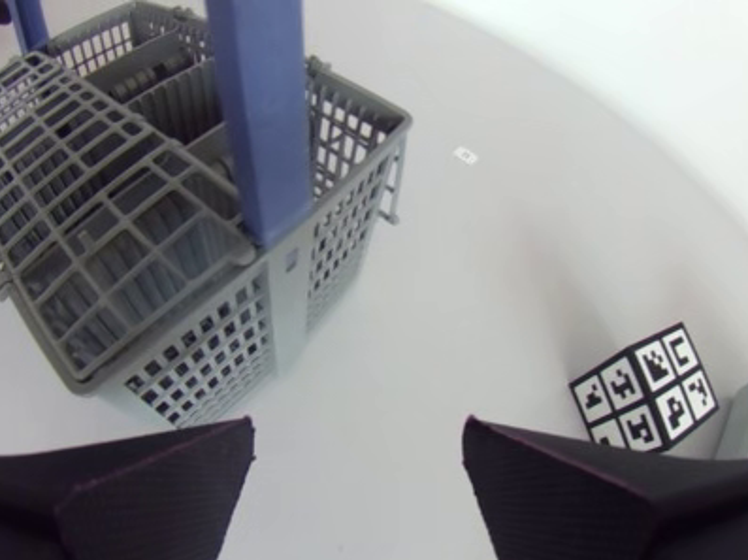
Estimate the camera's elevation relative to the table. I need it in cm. 21.7 cm
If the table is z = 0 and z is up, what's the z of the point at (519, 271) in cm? 0.0 cm
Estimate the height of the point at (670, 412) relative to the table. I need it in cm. 6.0 cm
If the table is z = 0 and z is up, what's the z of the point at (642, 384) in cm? 5.8 cm
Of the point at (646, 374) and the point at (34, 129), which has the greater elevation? the point at (34, 129)
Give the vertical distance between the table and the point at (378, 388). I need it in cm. 0.0 cm
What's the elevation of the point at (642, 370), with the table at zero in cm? 6.0 cm
